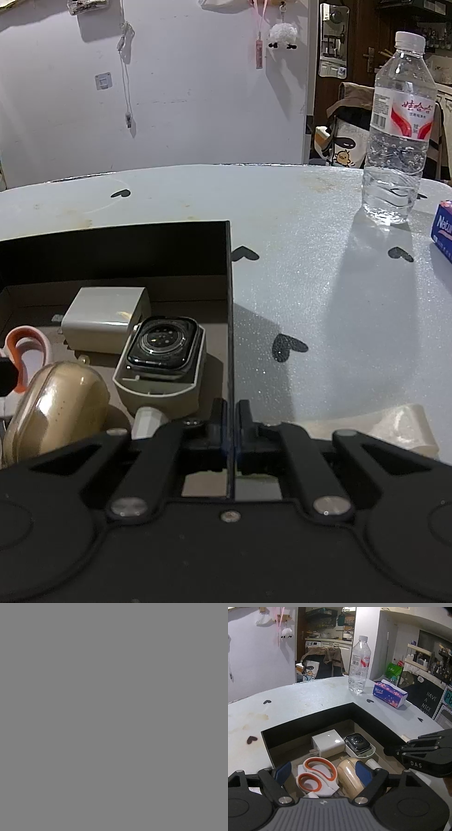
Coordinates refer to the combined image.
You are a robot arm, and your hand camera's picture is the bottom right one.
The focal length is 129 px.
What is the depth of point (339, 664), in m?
1.236
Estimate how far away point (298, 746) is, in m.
0.250
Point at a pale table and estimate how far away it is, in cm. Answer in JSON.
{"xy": [289, 703], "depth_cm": 37.9}
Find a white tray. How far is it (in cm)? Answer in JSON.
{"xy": [367, 752], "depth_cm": 22.3}
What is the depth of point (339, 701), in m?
0.404
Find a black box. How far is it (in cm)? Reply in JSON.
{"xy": [306, 726], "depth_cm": 23.4}
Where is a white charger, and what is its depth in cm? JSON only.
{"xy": [328, 743], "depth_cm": 22.9}
